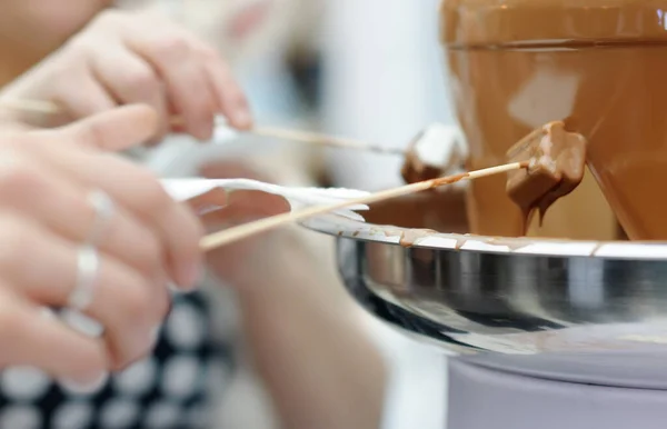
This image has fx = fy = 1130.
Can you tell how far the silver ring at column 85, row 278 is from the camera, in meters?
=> 0.379
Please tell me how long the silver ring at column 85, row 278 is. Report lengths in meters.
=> 0.022
